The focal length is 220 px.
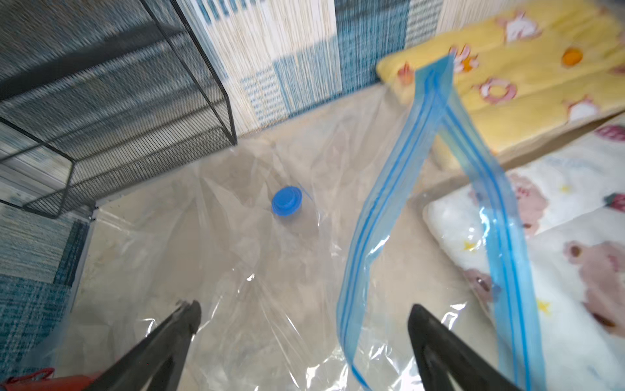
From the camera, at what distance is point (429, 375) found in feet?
0.271

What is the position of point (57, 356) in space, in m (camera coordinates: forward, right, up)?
(0.330, -0.380, -0.235)

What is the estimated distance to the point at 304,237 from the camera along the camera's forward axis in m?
0.328

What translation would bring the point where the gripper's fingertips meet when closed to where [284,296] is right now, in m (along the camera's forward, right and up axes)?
(0.199, -0.031, -0.081)

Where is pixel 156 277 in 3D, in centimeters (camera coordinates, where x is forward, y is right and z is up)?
(35.5, -24.6, -13.0)

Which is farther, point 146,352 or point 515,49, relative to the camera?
point 515,49

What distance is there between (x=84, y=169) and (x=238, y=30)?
1.258ft

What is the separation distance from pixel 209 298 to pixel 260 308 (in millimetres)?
81

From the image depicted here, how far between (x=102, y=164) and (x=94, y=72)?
171 mm

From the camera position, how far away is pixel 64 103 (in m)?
0.349

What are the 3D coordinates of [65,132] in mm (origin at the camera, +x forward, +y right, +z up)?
(377, -420, 96)

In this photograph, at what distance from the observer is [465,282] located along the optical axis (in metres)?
0.251

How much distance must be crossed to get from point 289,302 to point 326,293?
50 millimetres

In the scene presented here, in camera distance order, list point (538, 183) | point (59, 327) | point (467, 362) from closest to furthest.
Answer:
point (467, 362) < point (538, 183) < point (59, 327)

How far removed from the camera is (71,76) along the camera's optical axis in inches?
12.65

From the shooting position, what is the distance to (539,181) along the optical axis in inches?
10.08

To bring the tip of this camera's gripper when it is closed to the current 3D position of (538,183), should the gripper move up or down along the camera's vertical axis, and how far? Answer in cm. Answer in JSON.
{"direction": "up", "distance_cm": 5.9}

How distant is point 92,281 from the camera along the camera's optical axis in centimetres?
38.3

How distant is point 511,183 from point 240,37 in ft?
1.419

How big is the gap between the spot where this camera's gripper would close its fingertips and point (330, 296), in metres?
0.202

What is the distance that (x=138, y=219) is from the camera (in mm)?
432

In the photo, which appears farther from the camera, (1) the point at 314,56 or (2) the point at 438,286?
(1) the point at 314,56

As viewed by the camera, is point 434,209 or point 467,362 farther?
point 434,209

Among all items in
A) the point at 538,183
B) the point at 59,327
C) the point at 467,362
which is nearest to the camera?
the point at 467,362

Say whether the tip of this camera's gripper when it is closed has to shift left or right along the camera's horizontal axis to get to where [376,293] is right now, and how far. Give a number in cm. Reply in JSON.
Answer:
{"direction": "right", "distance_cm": 8.5}

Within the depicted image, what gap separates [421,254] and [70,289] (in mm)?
586

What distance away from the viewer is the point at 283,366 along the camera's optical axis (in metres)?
0.256
